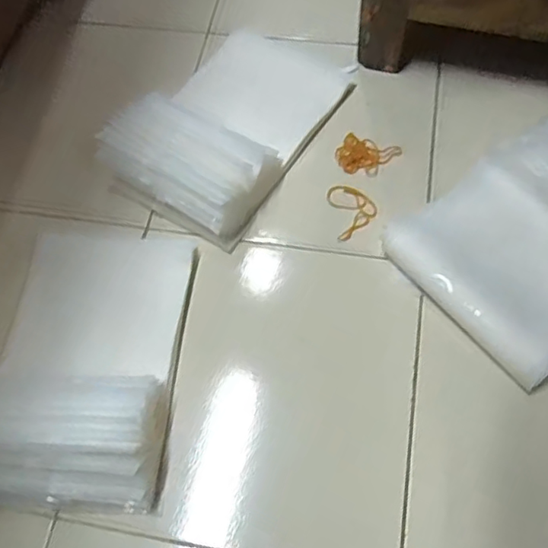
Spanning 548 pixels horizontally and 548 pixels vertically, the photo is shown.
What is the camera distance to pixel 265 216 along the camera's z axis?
615mm

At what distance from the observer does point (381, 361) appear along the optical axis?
581 millimetres

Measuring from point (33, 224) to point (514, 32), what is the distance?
1.884 feet

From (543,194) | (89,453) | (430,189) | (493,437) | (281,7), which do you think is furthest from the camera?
(281,7)

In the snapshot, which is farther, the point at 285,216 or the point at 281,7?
the point at 281,7

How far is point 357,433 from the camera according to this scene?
1.820ft

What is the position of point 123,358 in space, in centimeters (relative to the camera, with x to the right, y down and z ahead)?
(-14.4, 8.1, 55.1)

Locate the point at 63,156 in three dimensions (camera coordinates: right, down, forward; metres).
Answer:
(-0.264, -0.147, 0.718)

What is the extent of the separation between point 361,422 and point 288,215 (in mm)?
228

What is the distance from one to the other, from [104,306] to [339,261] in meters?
0.245

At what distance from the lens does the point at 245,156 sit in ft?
1.939

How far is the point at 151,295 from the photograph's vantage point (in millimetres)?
591

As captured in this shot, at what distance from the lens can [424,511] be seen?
0.495m

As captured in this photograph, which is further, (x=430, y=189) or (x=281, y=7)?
(x=281, y=7)

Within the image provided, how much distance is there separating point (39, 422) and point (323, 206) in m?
0.352

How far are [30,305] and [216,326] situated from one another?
0.193 m

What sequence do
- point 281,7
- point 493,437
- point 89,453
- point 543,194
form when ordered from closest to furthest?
point 89,453, point 493,437, point 543,194, point 281,7

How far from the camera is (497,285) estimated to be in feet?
1.838

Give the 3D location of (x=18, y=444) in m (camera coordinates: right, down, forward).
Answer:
(-0.210, 0.140, 0.472)

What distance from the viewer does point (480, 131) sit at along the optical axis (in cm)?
65.4

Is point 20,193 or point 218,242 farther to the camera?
point 20,193

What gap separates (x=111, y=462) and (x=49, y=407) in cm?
7.9

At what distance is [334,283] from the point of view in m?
0.601
